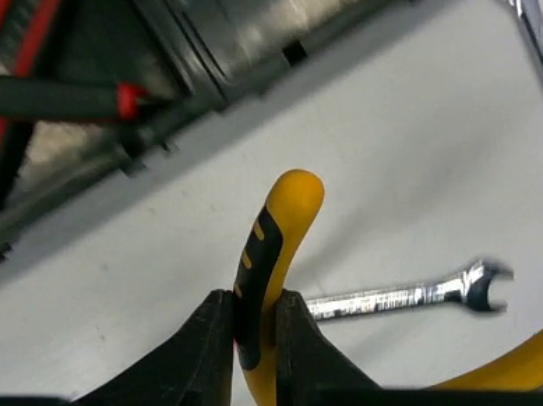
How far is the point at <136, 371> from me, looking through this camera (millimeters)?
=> Maybe 88 millimeters.
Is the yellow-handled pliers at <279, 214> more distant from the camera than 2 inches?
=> yes
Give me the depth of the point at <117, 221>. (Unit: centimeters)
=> 27.4 centimeters.
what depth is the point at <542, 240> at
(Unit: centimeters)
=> The camera is 30.8 centimeters from the point at <542, 240>.
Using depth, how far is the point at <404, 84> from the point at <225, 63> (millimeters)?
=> Straight line: 95 millimeters.
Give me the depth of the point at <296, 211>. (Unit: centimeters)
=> 11.8 centimeters from the camera.
